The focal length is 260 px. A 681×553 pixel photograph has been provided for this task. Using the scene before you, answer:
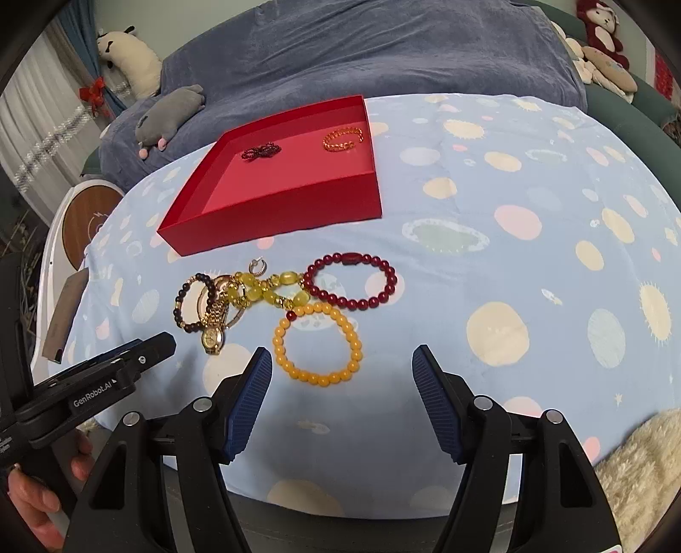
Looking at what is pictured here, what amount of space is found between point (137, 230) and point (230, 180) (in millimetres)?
215

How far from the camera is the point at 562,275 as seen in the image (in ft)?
0.519

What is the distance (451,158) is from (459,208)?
0.303 ft

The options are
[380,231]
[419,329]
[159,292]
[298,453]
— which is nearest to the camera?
[298,453]

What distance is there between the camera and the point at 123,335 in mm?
234

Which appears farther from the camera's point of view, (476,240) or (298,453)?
(476,240)

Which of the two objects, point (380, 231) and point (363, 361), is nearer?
point (363, 361)

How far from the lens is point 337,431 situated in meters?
0.146

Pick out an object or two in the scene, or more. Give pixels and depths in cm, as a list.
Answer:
- grey plush (170,113): 83.1 cm

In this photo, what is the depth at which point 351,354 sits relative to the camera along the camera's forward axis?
0.169 m

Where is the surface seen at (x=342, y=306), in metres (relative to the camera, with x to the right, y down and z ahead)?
(0.001, 0.015, 0.192)

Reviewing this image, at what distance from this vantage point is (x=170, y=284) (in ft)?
0.845

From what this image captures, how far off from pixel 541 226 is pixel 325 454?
25.4cm

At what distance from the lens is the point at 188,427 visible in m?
0.060

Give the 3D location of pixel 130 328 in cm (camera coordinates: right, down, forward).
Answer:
(-25.1, 5.0, 23.7)

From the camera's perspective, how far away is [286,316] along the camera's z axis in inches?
7.68

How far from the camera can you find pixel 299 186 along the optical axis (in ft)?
0.659

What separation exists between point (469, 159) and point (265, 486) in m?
0.364
